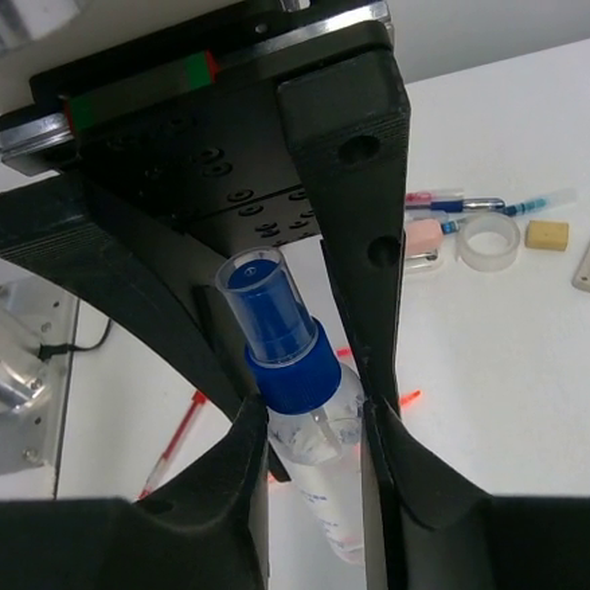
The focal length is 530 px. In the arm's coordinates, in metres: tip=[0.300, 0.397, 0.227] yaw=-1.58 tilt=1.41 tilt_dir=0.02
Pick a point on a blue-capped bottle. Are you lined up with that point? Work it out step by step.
Blue-capped bottle: pixel (312, 393)
Spot straight below the gripper: (319, 409)
Gap right in the image ~ 0.000 m
Gap up in the image ~ -0.002 m
Image right, in the arm's axes = (cos(yaw), sin(yaw)) = (cos(-1.58), sin(-1.58)) = (-0.009, -1.000)
Image up, in the arm's axes = (-sin(yaw), cos(yaw)) = (1.000, -0.009)
Move = gap right * image right + gap up * image up = 0.000 * (-0.009, -1.000) + (-0.002) * (1.000, -0.009) = (-0.002, 0.000) m
New position = tip + move = (0.300, 0.397) + (-0.002, 0.000) = (0.298, 0.397) m
Length of the move = sqrt((-0.002)**2 + 0.000**2) = 0.002 m
Lined up (within 0.02 m)? 0.002 < 0.02, so yes
